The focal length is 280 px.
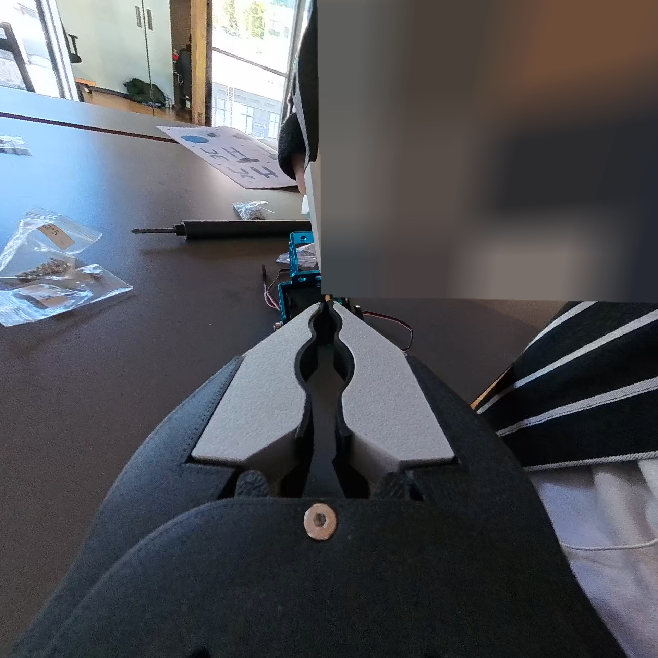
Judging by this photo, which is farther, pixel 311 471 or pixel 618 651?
pixel 311 471

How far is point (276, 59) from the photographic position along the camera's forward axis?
311.0cm

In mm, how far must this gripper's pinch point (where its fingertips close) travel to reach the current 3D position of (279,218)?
245

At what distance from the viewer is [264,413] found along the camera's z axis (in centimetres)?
7.5

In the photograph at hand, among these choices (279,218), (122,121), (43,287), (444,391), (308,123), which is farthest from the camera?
(122,121)

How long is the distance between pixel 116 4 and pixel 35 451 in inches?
208.60

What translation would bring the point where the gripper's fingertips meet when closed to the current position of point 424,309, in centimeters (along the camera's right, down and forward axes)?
(9.8, -0.5, 12.9)

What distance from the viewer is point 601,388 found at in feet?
0.56

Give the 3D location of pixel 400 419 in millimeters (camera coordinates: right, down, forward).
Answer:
(19, 24, 73)

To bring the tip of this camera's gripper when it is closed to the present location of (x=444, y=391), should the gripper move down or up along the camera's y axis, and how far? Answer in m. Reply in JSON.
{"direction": "down", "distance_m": 0.033}

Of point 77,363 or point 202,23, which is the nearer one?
point 77,363

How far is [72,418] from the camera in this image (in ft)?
0.40

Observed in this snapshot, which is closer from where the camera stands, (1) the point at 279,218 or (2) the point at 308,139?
(2) the point at 308,139

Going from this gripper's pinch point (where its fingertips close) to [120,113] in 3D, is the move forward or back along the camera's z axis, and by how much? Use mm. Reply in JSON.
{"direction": "forward", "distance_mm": 352}

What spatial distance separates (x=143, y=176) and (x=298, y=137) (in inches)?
11.12

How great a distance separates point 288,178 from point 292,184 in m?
0.03

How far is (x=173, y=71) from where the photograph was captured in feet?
12.25

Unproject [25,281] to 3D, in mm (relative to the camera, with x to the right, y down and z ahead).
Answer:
(-185, -29, 169)

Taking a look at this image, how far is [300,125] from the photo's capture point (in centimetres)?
14.8

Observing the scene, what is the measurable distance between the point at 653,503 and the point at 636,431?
0.110 ft

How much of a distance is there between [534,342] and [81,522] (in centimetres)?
30.3

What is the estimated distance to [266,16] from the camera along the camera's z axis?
9.282 feet

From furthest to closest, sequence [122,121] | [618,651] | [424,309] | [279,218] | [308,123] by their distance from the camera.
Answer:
1. [122,121]
2. [279,218]
3. [424,309]
4. [308,123]
5. [618,651]

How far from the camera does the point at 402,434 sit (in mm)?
70

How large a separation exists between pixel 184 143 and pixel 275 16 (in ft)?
12.40

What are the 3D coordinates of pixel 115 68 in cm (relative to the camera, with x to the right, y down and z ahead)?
(-268.5, -327.9, 346.9)

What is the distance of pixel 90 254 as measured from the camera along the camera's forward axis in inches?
7.99
